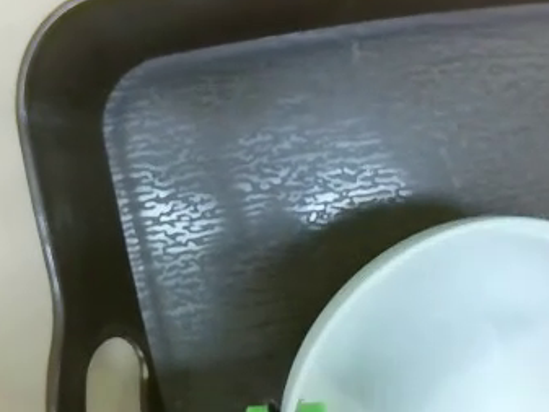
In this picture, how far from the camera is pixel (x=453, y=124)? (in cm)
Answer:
18.7 centimetres
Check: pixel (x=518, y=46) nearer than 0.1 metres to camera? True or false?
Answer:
false
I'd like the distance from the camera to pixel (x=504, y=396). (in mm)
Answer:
170 millimetres
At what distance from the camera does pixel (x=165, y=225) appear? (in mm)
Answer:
174 millimetres
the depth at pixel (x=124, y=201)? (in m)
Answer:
0.172 metres
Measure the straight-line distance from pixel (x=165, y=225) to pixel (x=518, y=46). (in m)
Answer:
0.134 metres
